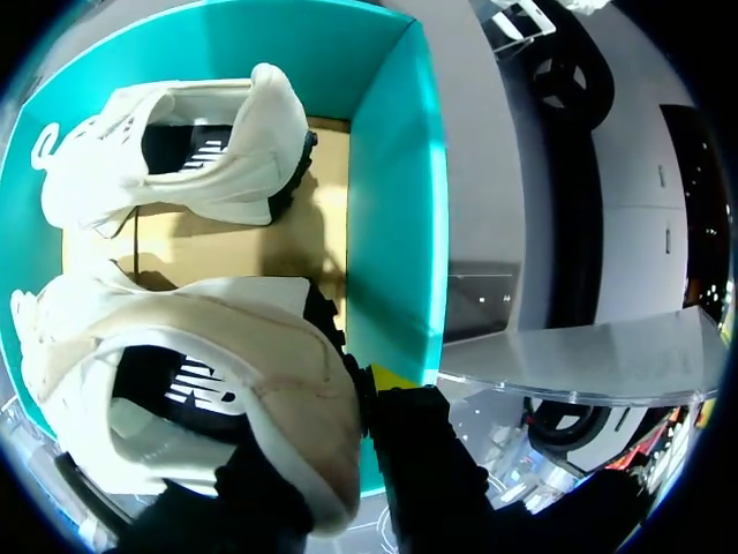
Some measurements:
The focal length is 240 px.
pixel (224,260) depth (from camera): 19.0 cm.
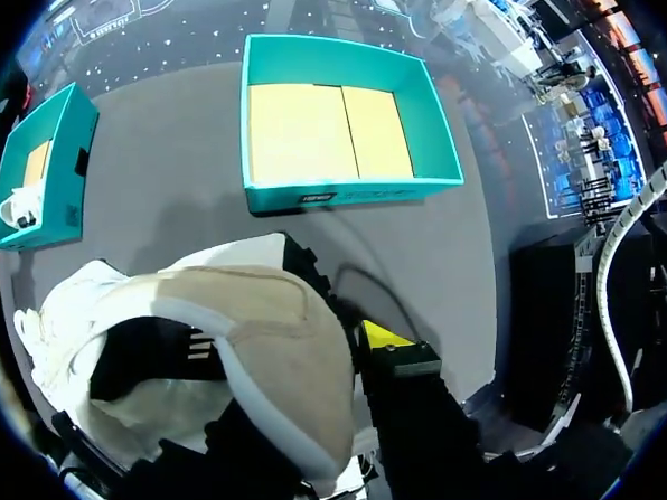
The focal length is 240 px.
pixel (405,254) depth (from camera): 48.9 cm.
